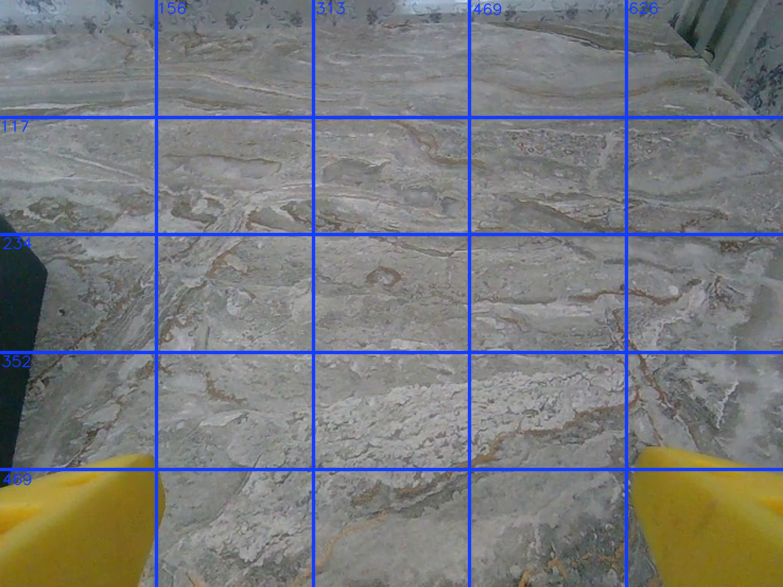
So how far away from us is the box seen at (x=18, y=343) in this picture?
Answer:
7.1 in
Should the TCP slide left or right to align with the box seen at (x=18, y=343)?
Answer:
left
